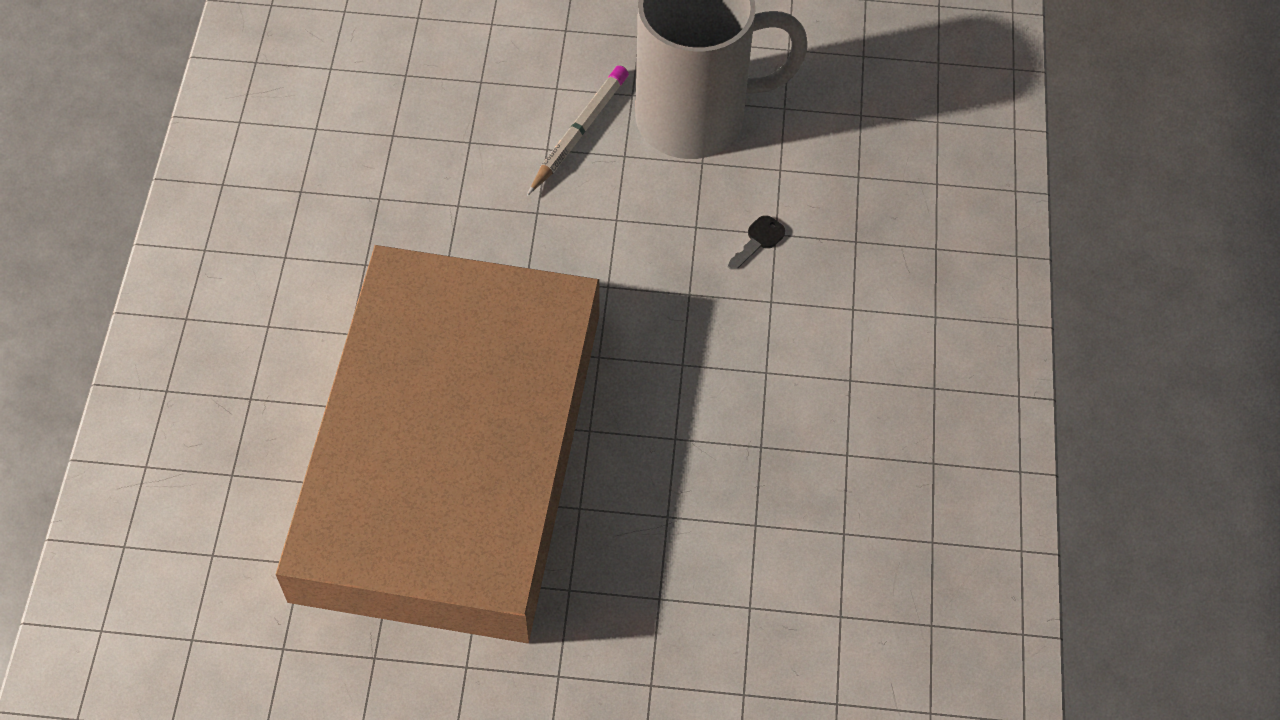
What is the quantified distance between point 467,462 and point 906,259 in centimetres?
31.0

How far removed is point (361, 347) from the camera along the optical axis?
0.970m

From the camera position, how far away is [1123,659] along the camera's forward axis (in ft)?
5.635

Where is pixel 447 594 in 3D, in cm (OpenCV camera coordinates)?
(-10.1, 12.3, 89.5)

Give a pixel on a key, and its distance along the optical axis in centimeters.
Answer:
(759, 239), 105.8 centimeters

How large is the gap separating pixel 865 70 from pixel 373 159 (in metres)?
0.328

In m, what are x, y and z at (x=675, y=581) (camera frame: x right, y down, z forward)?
(0.020, 0.123, 0.946)

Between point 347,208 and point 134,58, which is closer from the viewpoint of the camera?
point 347,208

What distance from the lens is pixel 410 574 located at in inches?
35.45

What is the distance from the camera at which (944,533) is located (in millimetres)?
963

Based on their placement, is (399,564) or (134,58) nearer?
(399,564)

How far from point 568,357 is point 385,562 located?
0.158m

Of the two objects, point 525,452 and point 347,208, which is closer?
point 525,452

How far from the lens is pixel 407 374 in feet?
3.154

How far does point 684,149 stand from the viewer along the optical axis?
1083mm

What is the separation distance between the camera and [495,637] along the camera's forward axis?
925 mm

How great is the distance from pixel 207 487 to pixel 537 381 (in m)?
0.198

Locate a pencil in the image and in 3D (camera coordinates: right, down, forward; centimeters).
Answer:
(580,126), at (-3.8, -14.9, 109.1)

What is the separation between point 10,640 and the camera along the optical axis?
170.8 centimetres
